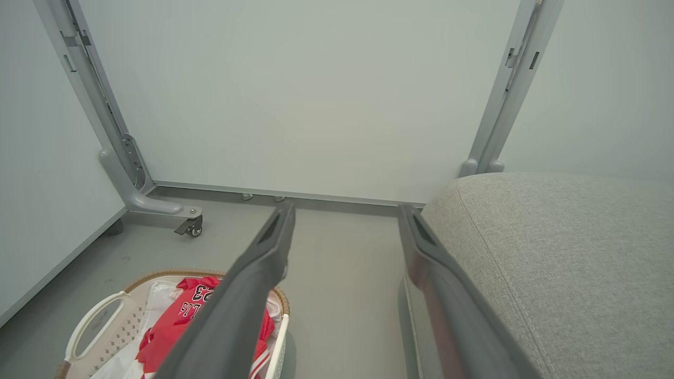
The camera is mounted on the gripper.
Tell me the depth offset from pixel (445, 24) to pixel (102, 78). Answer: 11.7 centimeters behind.
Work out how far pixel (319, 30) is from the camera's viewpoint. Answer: It's roughly 54.9 centimeters from the lens.
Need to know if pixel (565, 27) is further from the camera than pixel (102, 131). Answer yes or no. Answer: No.
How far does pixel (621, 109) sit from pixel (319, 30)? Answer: That's roughly 71.5 centimeters.
